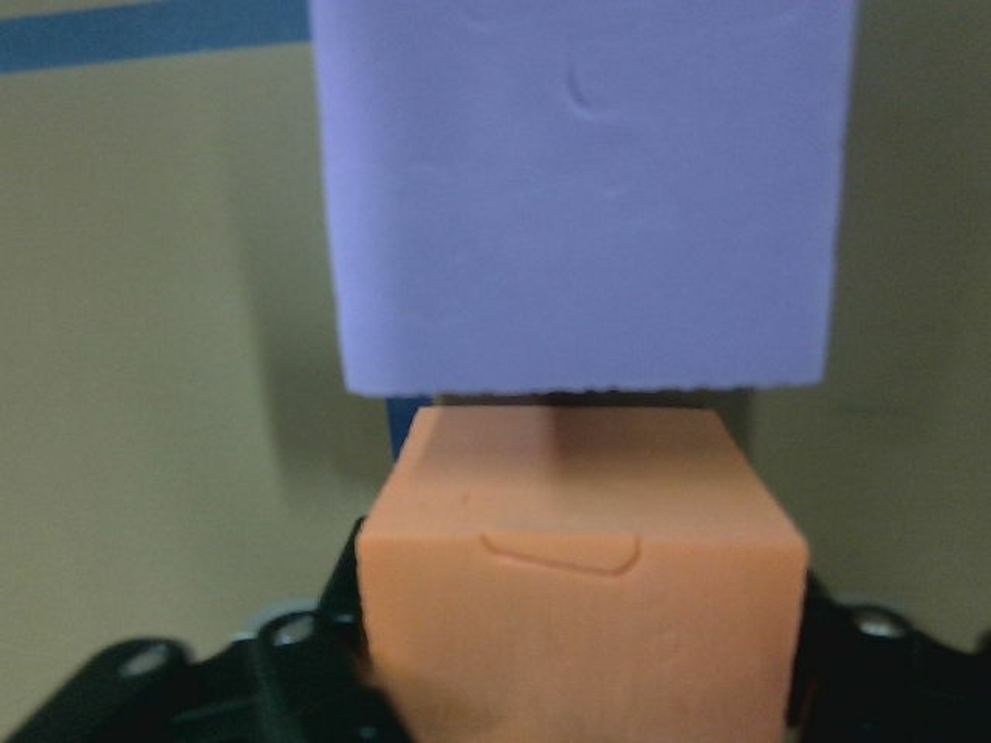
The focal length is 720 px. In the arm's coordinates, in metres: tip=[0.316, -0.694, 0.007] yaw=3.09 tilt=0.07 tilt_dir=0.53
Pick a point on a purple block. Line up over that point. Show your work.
Purple block: pixel (582, 192)
Going straight down, the gripper lands at: (560, 544)
Gap right in the image ≈ 0.003 m
Gap up in the image ≈ 0.075 m
Image right, in the arm's axes = (cos(yaw), sin(yaw)) = (cos(3.09), sin(3.09)) = (-0.999, 0.052)
Image up, in the arm's axes = (-sin(yaw), cos(yaw)) = (-0.052, -0.999)
Move = gap right × image right + gap up × image up = 0.003 × (-0.999, 0.052) + 0.075 × (-0.052, -0.999) = (-0.007, -0.075) m
Target = tip + move = (0.316, -0.694) + (-0.007, -0.075) = (0.309, -0.769) m
Distance to move = √((-0.007)² + (-0.075)²) = 0.075 m
Already lined up (within 0.02 m)? 0.075 ≥ 0.02, so no
